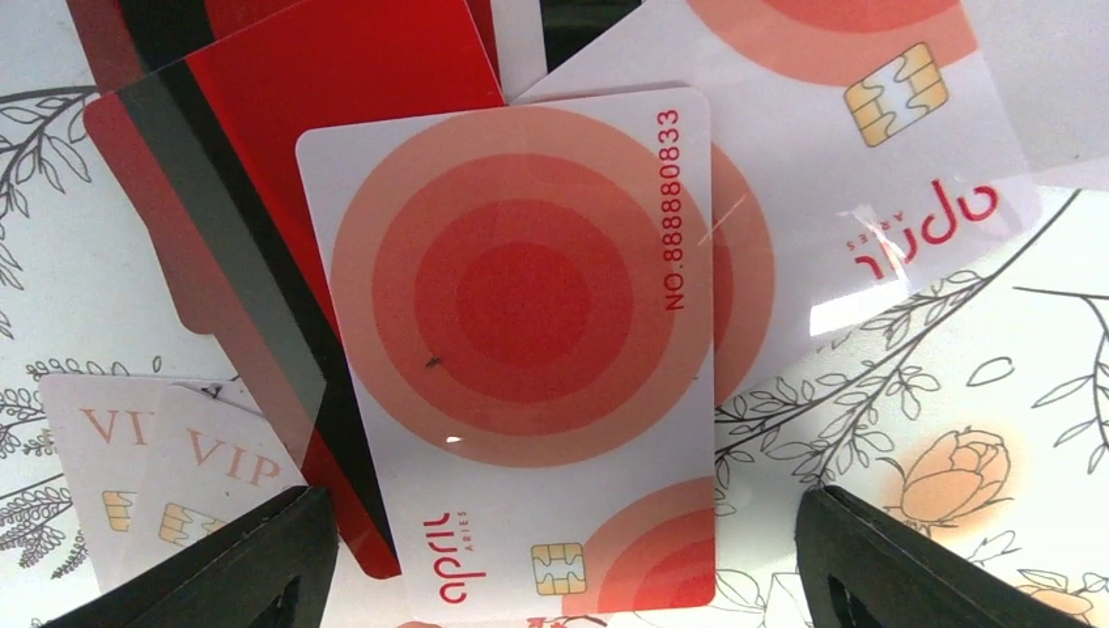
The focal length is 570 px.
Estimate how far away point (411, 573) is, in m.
0.102
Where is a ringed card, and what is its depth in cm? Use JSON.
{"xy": [510, 221], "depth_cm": 7.9}
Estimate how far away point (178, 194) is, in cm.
8.0
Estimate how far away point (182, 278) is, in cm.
8.4
